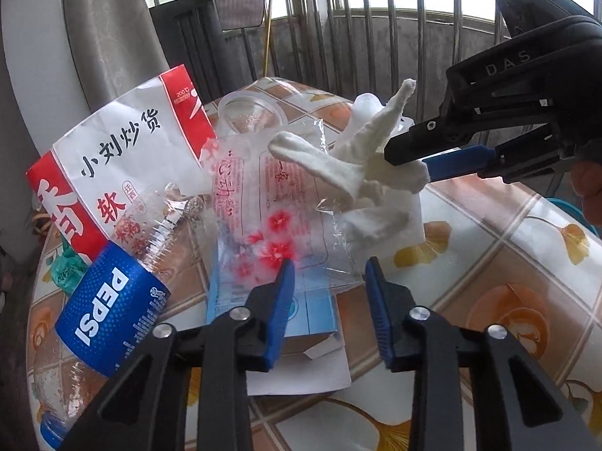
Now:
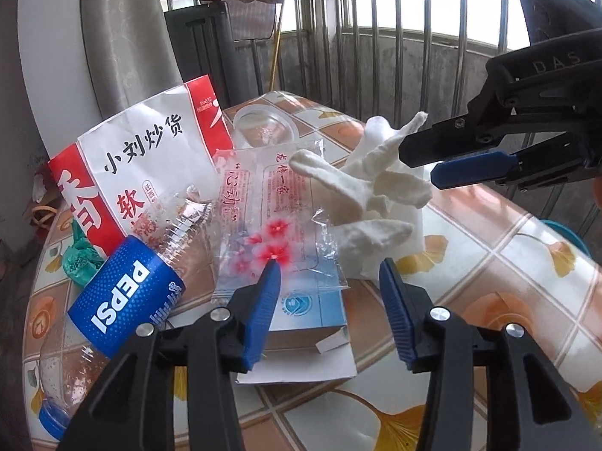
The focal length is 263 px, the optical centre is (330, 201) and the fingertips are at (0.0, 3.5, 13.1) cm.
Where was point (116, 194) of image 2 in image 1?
[96, 198]
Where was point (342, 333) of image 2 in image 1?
[334, 338]
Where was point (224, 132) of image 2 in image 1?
[206, 123]
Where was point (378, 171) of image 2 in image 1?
[368, 153]
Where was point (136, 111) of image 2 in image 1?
[109, 110]
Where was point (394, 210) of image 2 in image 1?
[388, 196]
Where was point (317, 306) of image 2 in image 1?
[304, 312]
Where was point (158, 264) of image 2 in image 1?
[137, 270]
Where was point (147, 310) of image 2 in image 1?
[129, 319]
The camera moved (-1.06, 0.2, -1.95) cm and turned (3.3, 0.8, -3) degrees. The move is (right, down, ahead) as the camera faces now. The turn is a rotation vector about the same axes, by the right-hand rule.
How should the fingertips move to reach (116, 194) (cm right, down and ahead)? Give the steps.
In image 1: (96, 198)
Lens distortion: too large to triangulate
Estimated depth ~ 16.0 cm
Right of the camera ~ -17.4 cm
Down from the camera ~ -0.6 cm
From the fingertips = (right, down, depth) - fingertips = (-17.4, -0.6, 16.0) - (0.0, 3.5, 13.1) = (-17.4, -4.1, 2.9) cm
Would the fingertips close on that exact spot? no
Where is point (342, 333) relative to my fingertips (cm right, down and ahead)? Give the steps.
In image 1: (334, 338)
Lens distortion: significant, but it mostly cancels in the depth
With the camera's turn undone = (334, 338) rotated by (-3.3, -0.8, 3) degrees = (323, 358)
Disparity in y = 358 - 333 = 25 px
Pixels from centre = 358 - 201 = 157 px
Depth = (focal length * move down - pixels from centre * move ahead) / disparity = (263 * 0.2 - 157 * (-1.95)) / 25 = (52.6 - (-306.15)) / 25 = 358.75 / 25 = 14.3 cm
Right of the camera ~ 0.7 cm
Down from the camera ~ 7.9 cm
From the fingertips = (right, down, depth) - fingertips = (0.7, 7.9, 14.3) - (0.0, 3.5, 13.1) = (0.7, 4.4, 1.2) cm
Would the fingertips close on that exact spot? no
